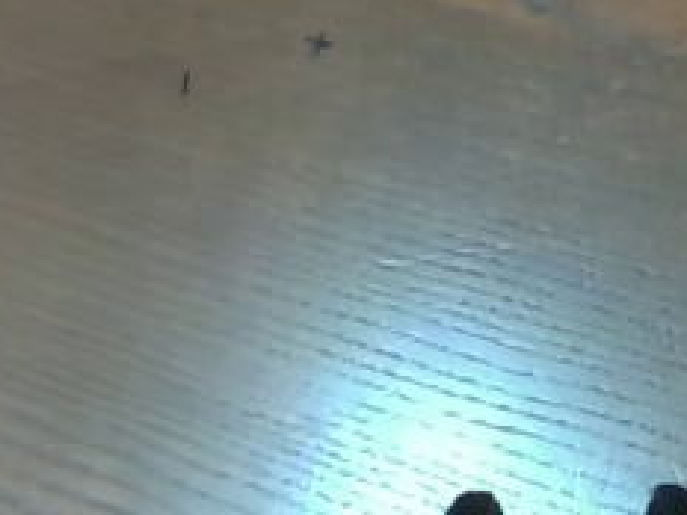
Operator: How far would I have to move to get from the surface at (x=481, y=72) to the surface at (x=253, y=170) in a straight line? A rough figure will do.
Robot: 6 cm
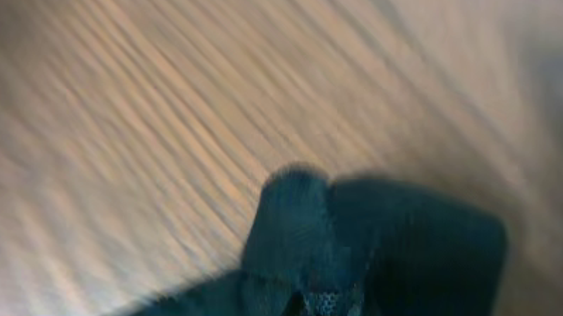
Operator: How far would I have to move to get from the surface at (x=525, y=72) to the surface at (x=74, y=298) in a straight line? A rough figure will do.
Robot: 19 cm
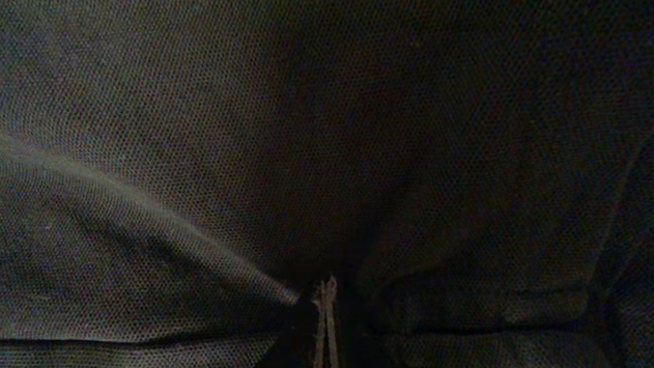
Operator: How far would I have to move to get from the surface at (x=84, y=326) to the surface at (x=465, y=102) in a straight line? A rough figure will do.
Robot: 13 cm
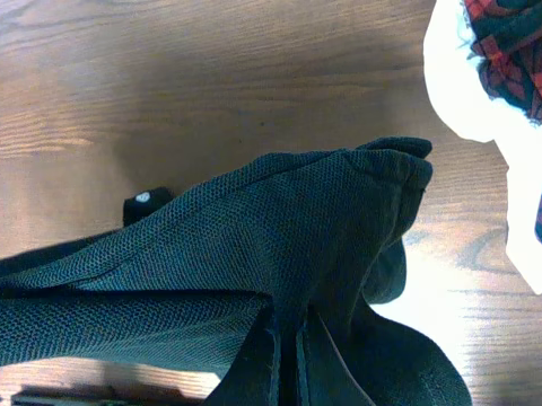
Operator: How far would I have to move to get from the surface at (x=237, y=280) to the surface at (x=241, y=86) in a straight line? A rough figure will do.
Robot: 44 cm
